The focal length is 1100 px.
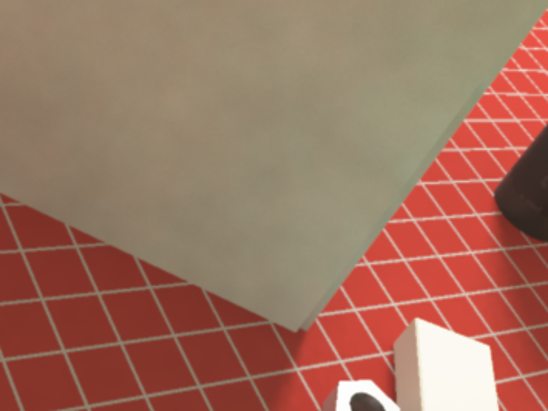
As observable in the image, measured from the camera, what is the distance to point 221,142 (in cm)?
39.5

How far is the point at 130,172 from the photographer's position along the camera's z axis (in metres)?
0.410

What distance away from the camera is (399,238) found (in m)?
0.523

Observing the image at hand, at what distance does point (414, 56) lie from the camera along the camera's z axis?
0.363 meters

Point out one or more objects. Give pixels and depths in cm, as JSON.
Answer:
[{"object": "block", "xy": [448, 410], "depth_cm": 42.6}, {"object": "nut", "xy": [366, 410], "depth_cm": 42.6}]

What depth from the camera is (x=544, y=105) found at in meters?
0.691

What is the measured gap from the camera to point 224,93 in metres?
0.382

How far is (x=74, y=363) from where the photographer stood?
1.262 feet
